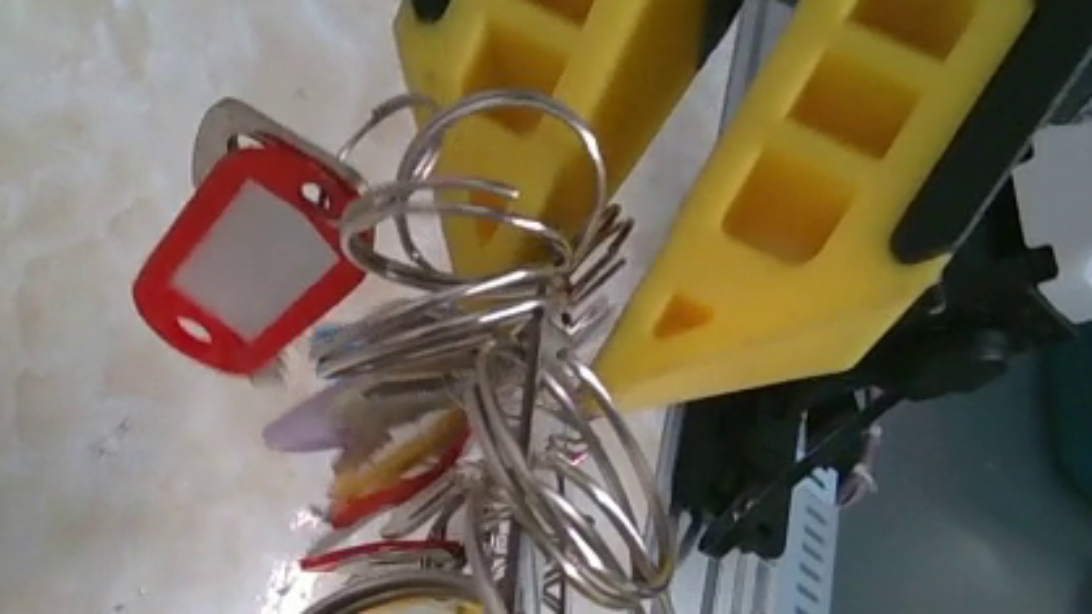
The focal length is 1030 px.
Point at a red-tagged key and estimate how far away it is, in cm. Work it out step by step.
Pixel: (249, 265)
Edges: (182, 211), (328, 308)
Span in pixels = √((328 − 182)² + (308 − 211)²) = 175 px
True span ≈ 2.1 cm
Depth = focal length × true span / span in pixels = 1030 × 2.1 / 175 = 12.4 cm
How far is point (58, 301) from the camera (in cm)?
29.7
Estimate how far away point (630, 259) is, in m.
0.47
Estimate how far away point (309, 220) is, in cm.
12.1
